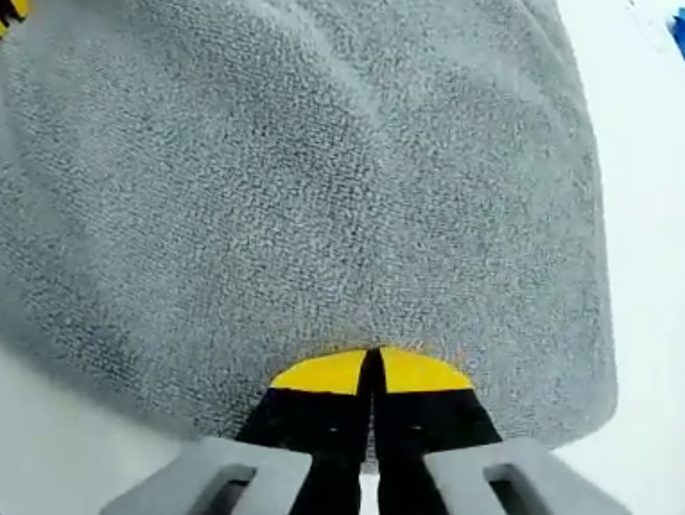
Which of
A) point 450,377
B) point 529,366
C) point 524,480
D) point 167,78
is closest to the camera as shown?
point 524,480

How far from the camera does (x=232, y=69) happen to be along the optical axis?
0.380ft

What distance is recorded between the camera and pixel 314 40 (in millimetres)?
126

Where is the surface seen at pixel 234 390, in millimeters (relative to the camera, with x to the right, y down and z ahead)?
(-34, 43, 112)

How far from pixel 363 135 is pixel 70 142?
10.6 cm

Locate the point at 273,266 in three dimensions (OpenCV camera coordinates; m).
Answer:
(-0.021, 0.003, 0.118)

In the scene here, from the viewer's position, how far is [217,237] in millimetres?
114

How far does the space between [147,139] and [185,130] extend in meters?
0.01

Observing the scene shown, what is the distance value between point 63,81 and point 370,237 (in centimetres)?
13.0

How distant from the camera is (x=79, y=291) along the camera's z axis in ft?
0.33

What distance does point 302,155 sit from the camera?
4.80 inches

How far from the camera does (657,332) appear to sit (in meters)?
0.18

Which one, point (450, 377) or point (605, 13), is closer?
point (450, 377)

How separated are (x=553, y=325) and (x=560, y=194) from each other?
6.1 centimetres

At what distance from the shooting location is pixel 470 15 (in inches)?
6.26

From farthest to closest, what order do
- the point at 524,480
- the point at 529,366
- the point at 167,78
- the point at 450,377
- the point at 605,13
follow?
the point at 605,13, the point at 529,366, the point at 167,78, the point at 450,377, the point at 524,480

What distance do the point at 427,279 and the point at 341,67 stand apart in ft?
0.28

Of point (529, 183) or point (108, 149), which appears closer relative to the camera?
point (108, 149)

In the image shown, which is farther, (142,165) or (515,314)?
(515,314)

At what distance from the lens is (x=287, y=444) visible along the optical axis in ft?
0.23

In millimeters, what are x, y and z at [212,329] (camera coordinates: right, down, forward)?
(-40, 24, 112)

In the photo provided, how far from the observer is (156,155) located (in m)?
0.11

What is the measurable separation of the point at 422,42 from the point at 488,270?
103 millimetres
